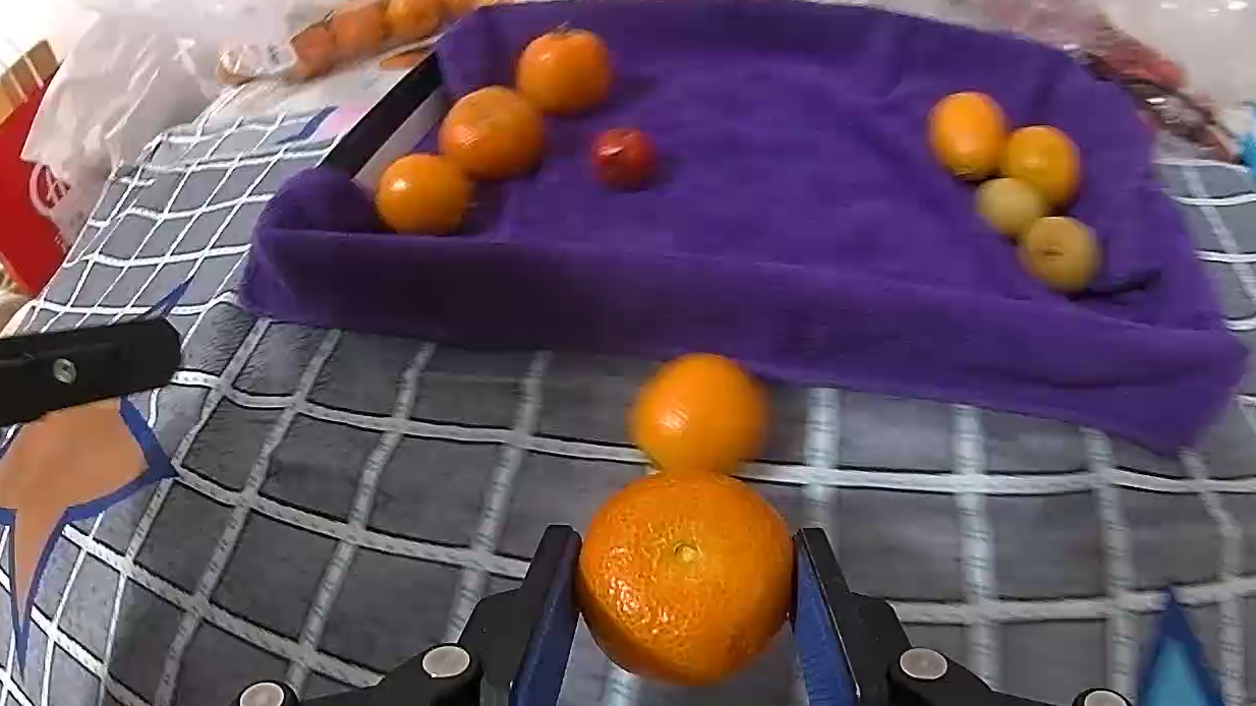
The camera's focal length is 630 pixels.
What depth would a depth sensor at the camera report for the orange at pixel (686, 557)? Reply in plain English.
It's roughly 10 cm from the lens.
For my lab report, what is the width of the orange at pixel (686, 557)? Reply in plain English.
I'd say 4 cm.
distance camera the purple cloth at pixel (805, 241)
Reply in plain English.
It's roughly 21 cm from the lens.
